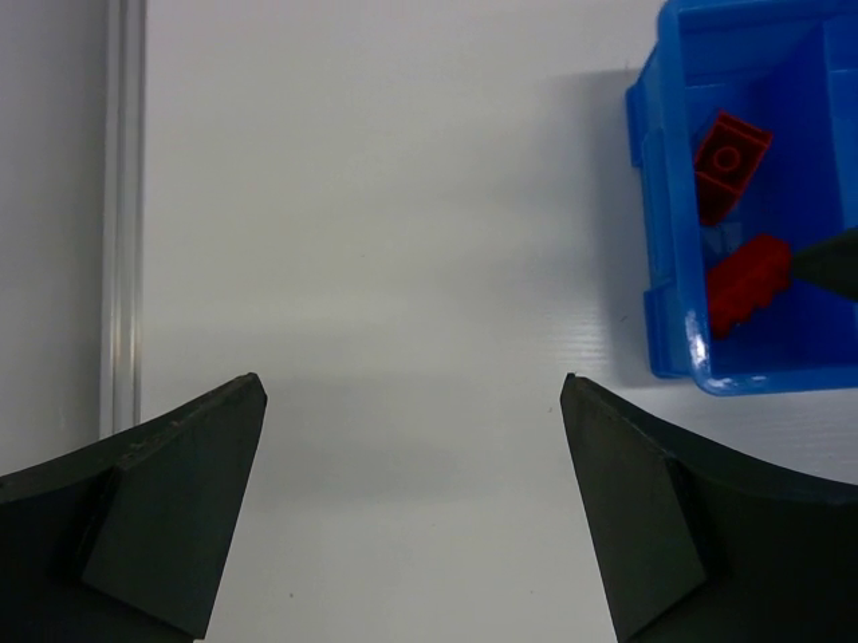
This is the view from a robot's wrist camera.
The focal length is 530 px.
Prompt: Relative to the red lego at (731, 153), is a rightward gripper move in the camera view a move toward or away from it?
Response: toward

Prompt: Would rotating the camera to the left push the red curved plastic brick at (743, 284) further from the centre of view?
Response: yes

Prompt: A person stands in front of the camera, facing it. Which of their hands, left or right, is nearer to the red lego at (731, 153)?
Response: left

